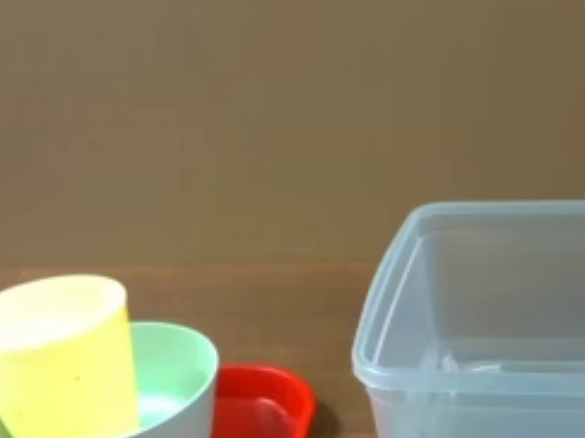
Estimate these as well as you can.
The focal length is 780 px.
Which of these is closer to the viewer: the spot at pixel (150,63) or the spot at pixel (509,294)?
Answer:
The spot at pixel (509,294) is in front.
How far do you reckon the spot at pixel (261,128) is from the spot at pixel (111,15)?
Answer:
13.2 cm or so.
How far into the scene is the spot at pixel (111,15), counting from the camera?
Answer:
62.2 cm or so.
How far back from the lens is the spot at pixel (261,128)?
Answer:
62.5 cm, roughly.
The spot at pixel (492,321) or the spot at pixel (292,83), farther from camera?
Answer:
The spot at pixel (292,83) lies farther out.
